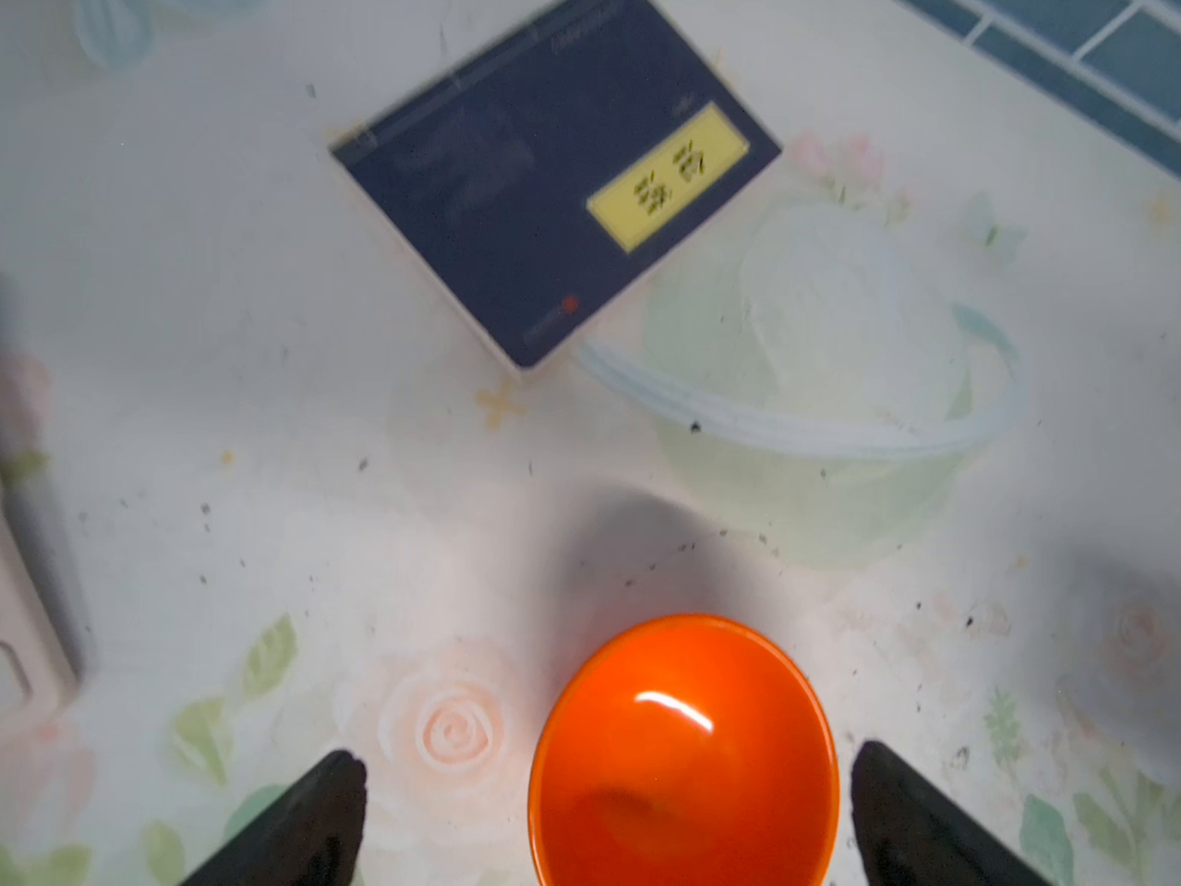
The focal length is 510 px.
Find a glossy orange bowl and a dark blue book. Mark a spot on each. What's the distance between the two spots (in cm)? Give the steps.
Glossy orange bowl: pixel (683, 771), depth ≈ 21.1 cm
Dark blue book: pixel (558, 160), depth ≈ 24.5 cm
Gap in the image plane ≈ 26.3 cm
Depth gap = 24.5 - 21.1 = 3.4 cm
Straight-line distance = √(gap in the image plane² + depth gap²) = √(26.3² + 3.4²) = 26.5 cm
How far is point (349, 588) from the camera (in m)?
0.208
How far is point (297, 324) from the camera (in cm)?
21.7
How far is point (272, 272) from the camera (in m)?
0.218
